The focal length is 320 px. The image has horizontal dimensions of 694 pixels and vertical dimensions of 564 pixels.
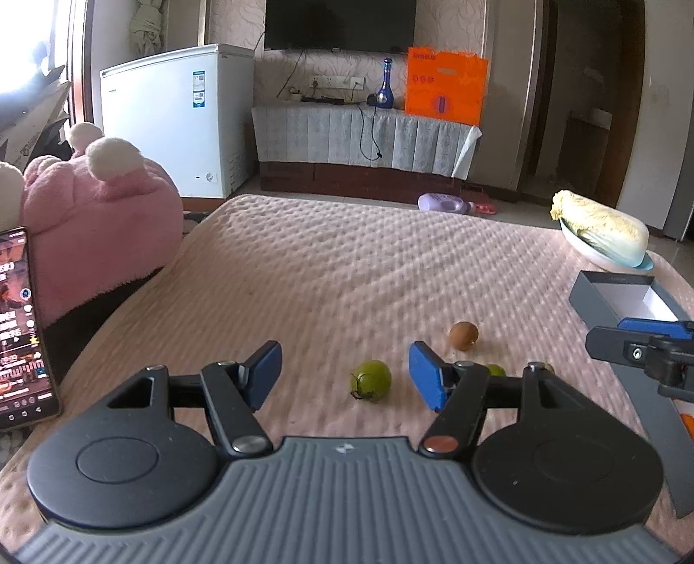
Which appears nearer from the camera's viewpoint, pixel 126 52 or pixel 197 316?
pixel 197 316

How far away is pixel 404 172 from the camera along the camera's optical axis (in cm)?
165.9

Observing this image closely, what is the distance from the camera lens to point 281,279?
0.325 m

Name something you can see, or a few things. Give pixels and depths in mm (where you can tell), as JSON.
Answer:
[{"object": "purple bottle", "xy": [443, 203], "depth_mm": 1603}, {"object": "white freezer", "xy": [174, 117], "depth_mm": 1366}, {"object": "green fruit", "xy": [371, 381], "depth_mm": 204}, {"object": "pink plush toy", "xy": [100, 217], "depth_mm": 229}, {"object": "lit phone", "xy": [22, 325]}]

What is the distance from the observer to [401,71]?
1.669 metres

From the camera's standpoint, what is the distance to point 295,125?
1593mm

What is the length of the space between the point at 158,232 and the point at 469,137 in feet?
5.248

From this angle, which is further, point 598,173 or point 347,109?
point 598,173

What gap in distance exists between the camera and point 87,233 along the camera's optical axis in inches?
8.53

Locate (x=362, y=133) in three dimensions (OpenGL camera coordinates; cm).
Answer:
(8.5, 71.3, -157.3)

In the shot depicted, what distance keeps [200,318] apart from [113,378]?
0.098m

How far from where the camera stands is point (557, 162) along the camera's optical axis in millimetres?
2852

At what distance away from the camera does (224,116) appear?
1.435m

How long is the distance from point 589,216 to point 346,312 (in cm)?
44.3

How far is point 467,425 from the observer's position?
0.211 ft

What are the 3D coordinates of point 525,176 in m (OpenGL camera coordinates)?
(1.256, 0.670, -1.961)

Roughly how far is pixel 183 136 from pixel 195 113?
141mm

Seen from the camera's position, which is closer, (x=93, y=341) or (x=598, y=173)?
(x=93, y=341)
